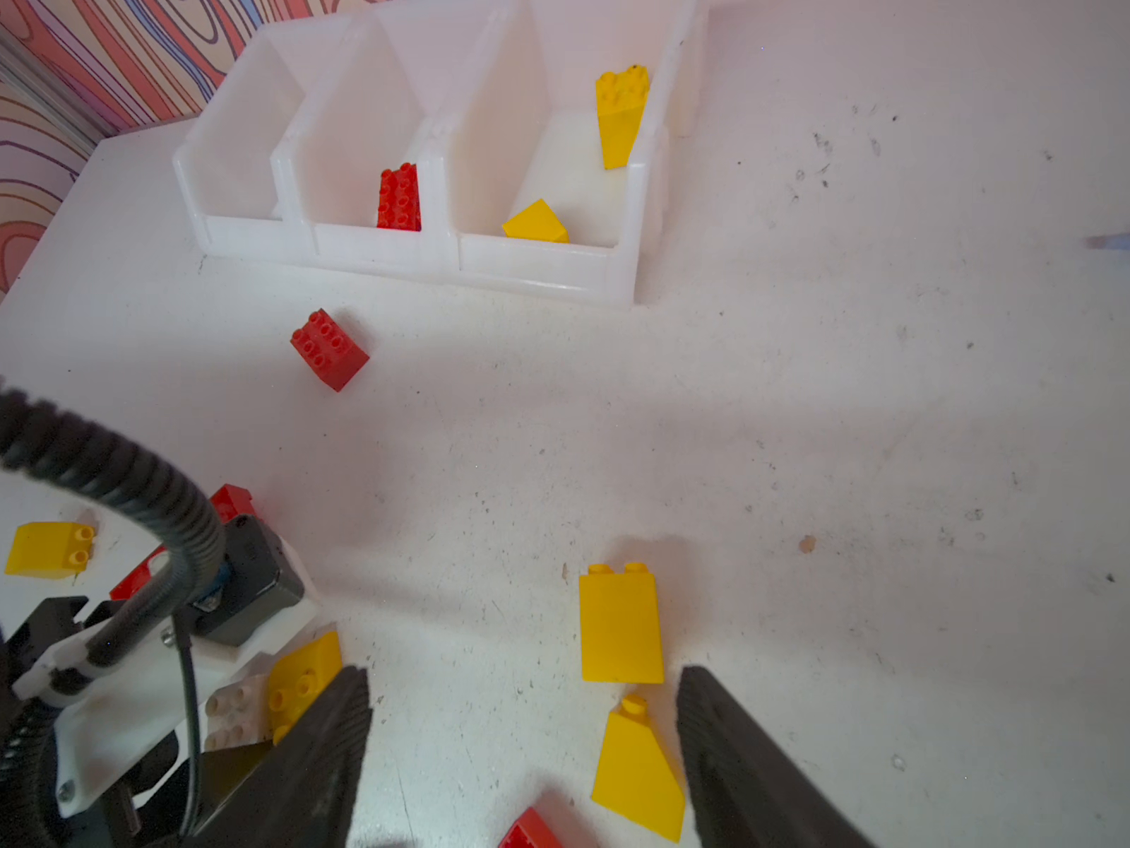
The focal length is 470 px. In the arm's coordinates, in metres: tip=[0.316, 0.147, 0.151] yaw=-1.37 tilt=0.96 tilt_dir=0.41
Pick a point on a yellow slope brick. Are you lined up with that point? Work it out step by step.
Yellow slope brick: at (633, 772)
Going straight down, the gripper lands at: (600, 686)
Gap right in the image ≈ 0.010 m
Gap up in the image ≈ -0.027 m
Image right, in the arm's axes = (cos(yaw), sin(yaw)) = (cos(-1.37), sin(-1.37)) = (0.199, -0.980)
Image up, in the arm's axes = (-sin(yaw), cos(yaw)) = (0.980, 0.199)
Move = gap right · image right + gap up · image up = 0.010 · (0.199, -0.980) + (-0.027) · (0.980, 0.199) = (-0.024, -0.015) m
New position = tip + move = (0.316, 0.147) + (-0.024, -0.015) = (0.292, 0.132) m
Distance to move = √((-0.024)² + (-0.015)²) = 0.028 m
Lined up (within 0.02 m)? 0.028 ≥ 0.02, so no
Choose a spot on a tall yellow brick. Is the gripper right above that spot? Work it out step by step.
Tall yellow brick: at (619, 625)
Going straight down, the gripper lands at: (600, 686)
Gap right in the image ≈ 0.009 m
Gap up in the image ≈ 0.021 m
Image right, in the arm's axes = (cos(yaw), sin(yaw)) = (cos(-1.37), sin(-1.37)) = (0.199, -0.980)
Image up, in the arm's axes = (-sin(yaw), cos(yaw)) = (0.980, 0.199)
Move = gap right · image right + gap up · image up = 0.009 · (0.199, -0.980) + 0.021 · (0.980, 0.199) = (0.022, -0.005) m
New position = tip + move = (0.316, 0.147) + (0.022, -0.005) = (0.338, 0.142) m
Distance to move = √(0.022² + (-0.005)²) = 0.023 m
Lined up (within 0.02 m)? 0.023 ≥ 0.02, so no
